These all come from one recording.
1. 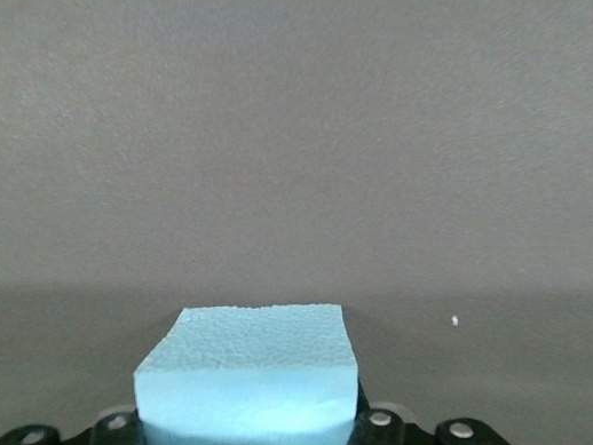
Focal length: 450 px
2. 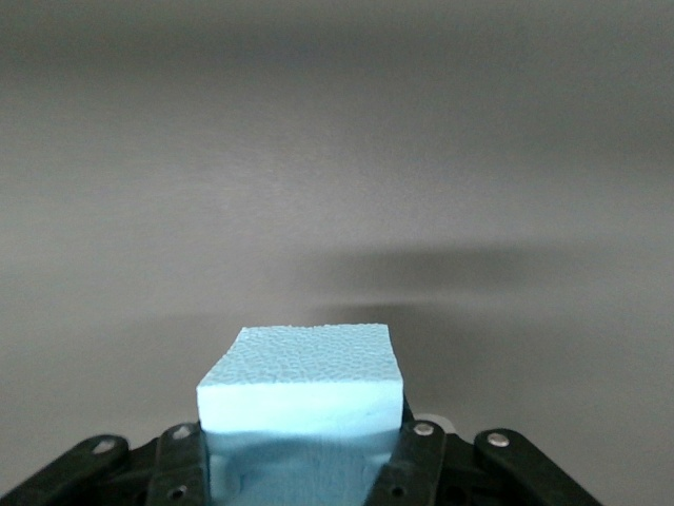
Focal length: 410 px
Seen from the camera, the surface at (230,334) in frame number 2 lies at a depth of 28.3 centimetres.
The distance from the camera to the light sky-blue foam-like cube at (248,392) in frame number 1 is 10.8 centimetres.
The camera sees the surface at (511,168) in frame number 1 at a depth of 16.6 centimetres.
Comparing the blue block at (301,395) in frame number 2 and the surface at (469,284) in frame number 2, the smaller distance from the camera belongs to the blue block at (301,395) in frame number 2.
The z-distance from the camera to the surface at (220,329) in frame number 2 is 28.3 centimetres.
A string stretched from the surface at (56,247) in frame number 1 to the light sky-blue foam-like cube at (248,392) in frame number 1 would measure 10.7 centimetres.
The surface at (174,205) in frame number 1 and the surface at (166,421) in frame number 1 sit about 8.3 centimetres from each other.
